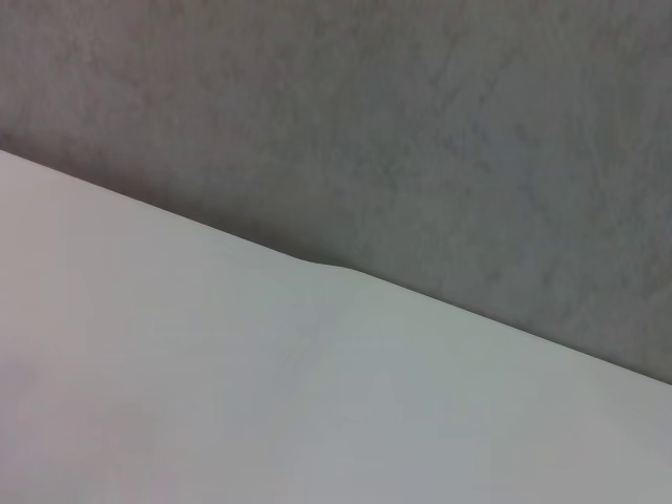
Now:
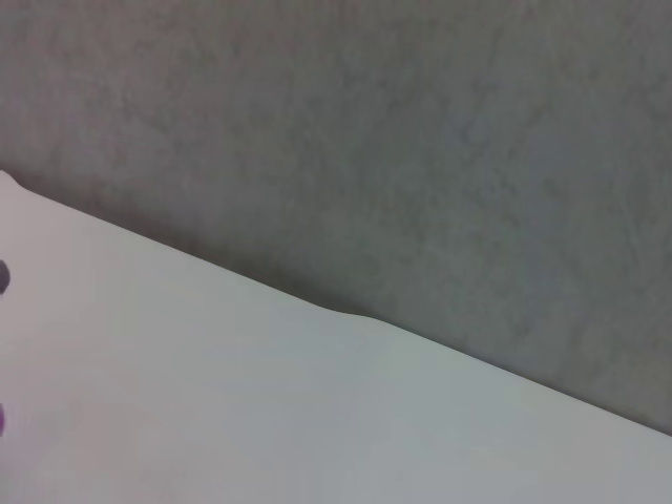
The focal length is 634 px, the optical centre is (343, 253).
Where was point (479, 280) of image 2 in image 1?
[452, 228]
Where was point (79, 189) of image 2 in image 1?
[50, 147]
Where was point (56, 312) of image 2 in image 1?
[30, 262]
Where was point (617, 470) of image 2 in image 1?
[586, 404]
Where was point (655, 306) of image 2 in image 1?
[623, 247]
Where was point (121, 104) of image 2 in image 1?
[89, 58]
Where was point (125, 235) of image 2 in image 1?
[99, 191]
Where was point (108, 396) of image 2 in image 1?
[86, 338]
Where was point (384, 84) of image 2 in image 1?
[355, 31]
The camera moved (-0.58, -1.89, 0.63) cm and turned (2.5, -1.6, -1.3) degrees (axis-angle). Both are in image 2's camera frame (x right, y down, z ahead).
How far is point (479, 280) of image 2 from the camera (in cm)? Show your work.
Same point in image 1: (452, 228)
Lens distortion: small
Without the rotation = (452, 228) rotated by (-2.5, 1.6, 1.3) degrees = (470, 258)
Disparity in y = 258 - 280 = -22 px
Pixels from centre = 258 - 253 = 5 px
Depth = (focal length * move down - pixels from centre * move ahead) / disparity = (634 * (-1.89) - 5 * 0.63) / (-22) = (-1198.26 - 3.15) / (-22) = -1201.41 / (-22) = 54.6 cm
